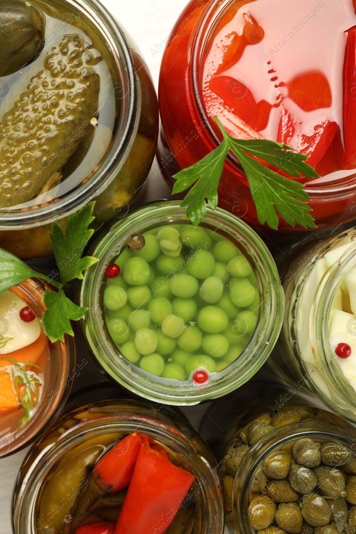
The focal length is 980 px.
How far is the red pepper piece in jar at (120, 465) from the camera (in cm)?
35.5
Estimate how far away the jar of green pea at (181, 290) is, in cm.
35.6
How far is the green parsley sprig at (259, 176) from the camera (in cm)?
33.1
